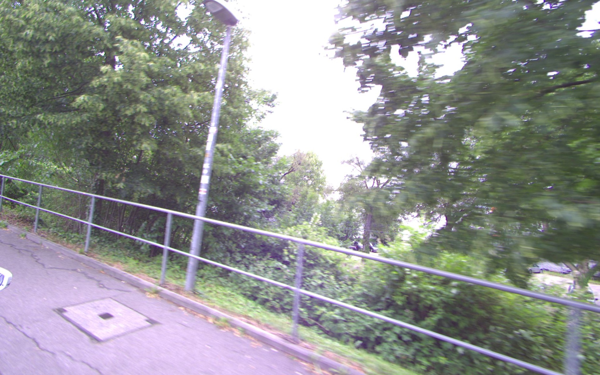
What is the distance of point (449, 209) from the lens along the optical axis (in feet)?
9.67

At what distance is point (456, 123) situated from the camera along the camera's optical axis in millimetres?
2554

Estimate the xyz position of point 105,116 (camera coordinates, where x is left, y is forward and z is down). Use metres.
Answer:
(2.94, 4.63, -1.15)

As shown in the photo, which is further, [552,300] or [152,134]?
[552,300]

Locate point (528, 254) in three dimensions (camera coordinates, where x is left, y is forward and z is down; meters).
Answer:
(-1.49, 2.02, 0.37)

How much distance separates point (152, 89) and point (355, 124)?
320cm

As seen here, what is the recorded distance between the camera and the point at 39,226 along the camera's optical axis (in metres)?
6.87

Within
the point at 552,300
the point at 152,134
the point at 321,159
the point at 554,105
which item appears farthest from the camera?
the point at 321,159

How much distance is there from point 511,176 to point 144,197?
513cm

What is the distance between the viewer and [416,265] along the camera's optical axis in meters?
5.77

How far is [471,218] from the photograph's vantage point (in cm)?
307

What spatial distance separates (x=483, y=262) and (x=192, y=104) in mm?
4302

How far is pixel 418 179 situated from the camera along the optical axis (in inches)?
136

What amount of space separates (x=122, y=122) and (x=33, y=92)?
2468 mm

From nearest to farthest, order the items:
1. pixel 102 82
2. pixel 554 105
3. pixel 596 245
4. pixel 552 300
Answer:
pixel 554 105, pixel 596 245, pixel 102 82, pixel 552 300

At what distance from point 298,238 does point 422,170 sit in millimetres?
5325

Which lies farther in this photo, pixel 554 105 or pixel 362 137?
pixel 362 137

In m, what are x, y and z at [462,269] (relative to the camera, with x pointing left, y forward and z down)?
(-2.69, 5.16, 1.19)

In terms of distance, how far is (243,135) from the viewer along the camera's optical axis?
28.8ft

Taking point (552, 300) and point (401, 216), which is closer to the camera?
point (401, 216)

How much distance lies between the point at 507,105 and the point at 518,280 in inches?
70.2

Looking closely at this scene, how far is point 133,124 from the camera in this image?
182 inches

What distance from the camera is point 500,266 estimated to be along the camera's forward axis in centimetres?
315
